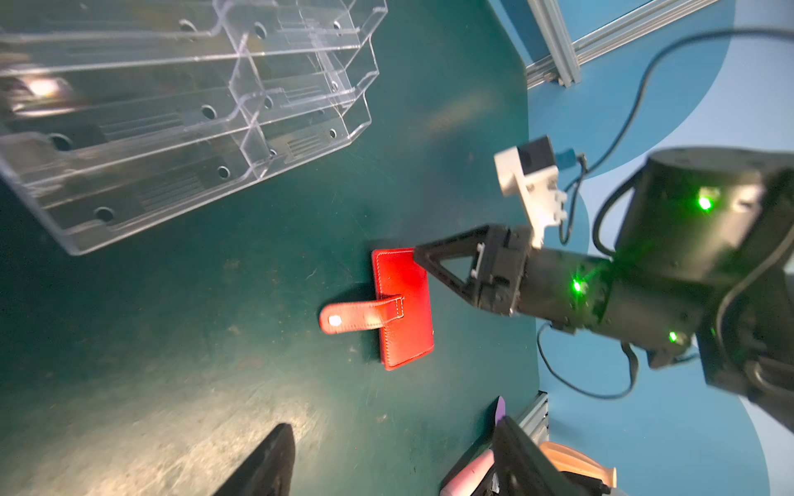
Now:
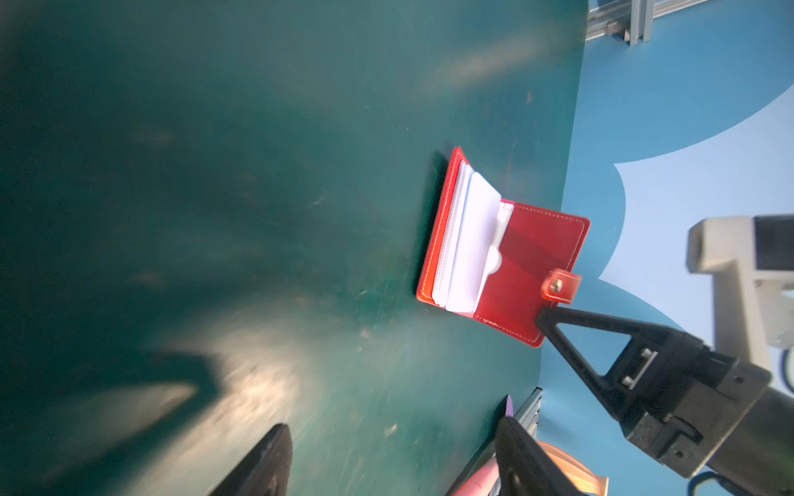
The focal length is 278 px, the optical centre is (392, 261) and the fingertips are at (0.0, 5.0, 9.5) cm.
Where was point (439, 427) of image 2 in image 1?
[428, 420]
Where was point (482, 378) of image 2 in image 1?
[471, 382]
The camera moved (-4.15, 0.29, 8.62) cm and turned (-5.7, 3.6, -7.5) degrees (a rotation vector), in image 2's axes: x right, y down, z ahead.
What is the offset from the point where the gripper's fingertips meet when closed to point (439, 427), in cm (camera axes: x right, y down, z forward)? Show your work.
Same point in image 1: (428, 420)
Lens distortion: small
Without the rotation = (428, 420) rotated by (5.7, -3.6, 7.5) degrees = (391, 387)
Parallax in x = 391 - 439 = -48 px
Pixels from centre = 391 - 392 = -1 px
Depth = (focal length · move right - pixels from centre · move ahead) / parallax = (278 · (-4.15) - (-1) · 8.62) / (-48) = (-1153.7 - (-8.62)) / (-48) = -1145.08 / (-48) = 23.9 cm
Right of the camera ≈ 4.0 cm
Down from the camera ≈ 13.4 cm
Offset = (right, down, depth) - fingertips = (4.0, 13.4, 23.9) - (0.0, 5.0, 9.5) = (4.0, 8.4, 14.4) cm
Would closing now pinch that exact spot? no
